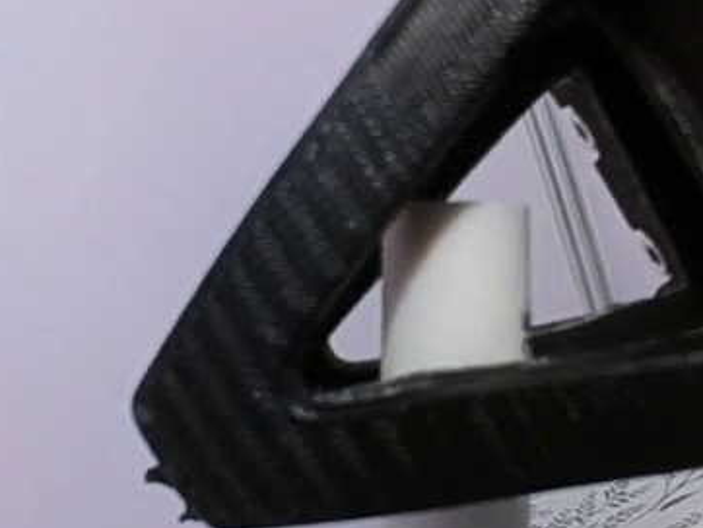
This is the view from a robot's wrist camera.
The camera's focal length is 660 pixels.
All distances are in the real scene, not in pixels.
The vector from pixel [18, 315] to pixel [591, 202] has a length of 0.631 meters.
The vector from pixel [129, 297] to pixel [111, 111] has a length of 0.156 meters.
The vector from pixel [340, 35] to pixel [123, 150] has a length of 0.250 meters.
Between pixel [340, 35] and pixel [257, 360], the one more in the foreground is pixel [257, 360].
Looking through the camera, pixel [111, 111] is about 0.530 meters away.
Relative to the camera, pixel [129, 297] sits at a depth of 0.525 meters.
